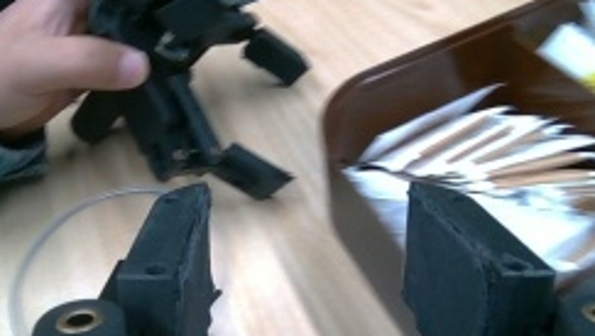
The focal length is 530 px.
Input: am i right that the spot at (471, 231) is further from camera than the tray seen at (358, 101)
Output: Nope.
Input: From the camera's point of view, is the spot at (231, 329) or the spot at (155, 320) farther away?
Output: Looks like the spot at (231, 329).
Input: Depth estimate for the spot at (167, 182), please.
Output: Depth: 310 mm.
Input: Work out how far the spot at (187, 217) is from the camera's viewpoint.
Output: 86 mm from the camera.
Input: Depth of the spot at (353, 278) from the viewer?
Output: It's about 257 mm away.
